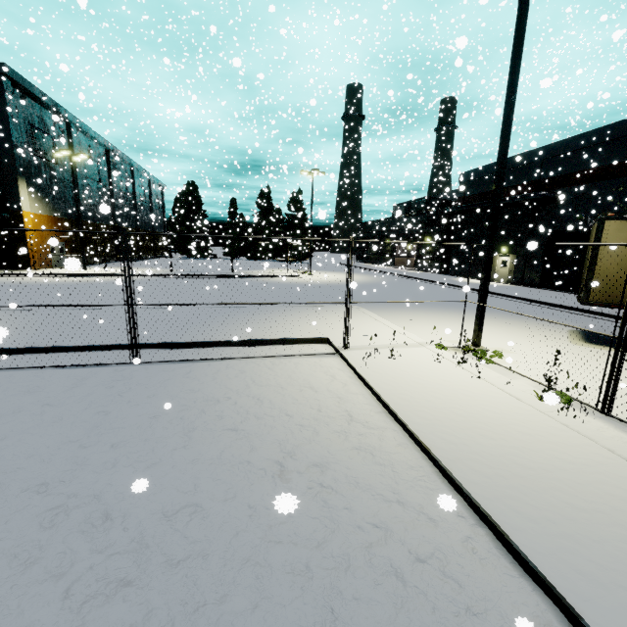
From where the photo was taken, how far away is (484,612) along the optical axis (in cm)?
250

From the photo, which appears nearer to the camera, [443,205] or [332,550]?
[332,550]

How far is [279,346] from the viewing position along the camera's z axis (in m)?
9.16

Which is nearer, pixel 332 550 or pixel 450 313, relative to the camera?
pixel 332 550

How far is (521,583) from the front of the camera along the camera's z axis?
2.72m

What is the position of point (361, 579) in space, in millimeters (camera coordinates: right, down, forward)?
(422, 2313, 2727)

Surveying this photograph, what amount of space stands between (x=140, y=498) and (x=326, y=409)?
3.01m

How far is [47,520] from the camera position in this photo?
3213 mm

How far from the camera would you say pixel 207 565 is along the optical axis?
280 cm

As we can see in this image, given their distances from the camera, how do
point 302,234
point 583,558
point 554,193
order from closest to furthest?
point 583,558 → point 554,193 → point 302,234

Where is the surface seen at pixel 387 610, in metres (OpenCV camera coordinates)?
(0.59, 2.37, 2.50)

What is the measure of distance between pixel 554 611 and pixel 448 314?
43.2 feet

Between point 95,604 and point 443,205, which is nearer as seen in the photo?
point 95,604

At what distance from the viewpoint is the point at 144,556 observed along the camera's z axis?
286 cm

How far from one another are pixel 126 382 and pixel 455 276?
3313cm

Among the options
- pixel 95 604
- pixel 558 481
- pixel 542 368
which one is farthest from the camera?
pixel 542 368

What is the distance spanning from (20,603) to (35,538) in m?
0.67

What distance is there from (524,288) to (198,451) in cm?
2688

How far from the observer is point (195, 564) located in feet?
9.21

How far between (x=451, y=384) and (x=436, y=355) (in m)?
1.89

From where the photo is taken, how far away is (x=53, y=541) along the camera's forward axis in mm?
2998

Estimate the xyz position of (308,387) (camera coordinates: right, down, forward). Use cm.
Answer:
(-11, 152, 645)

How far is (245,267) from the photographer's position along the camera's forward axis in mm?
39594
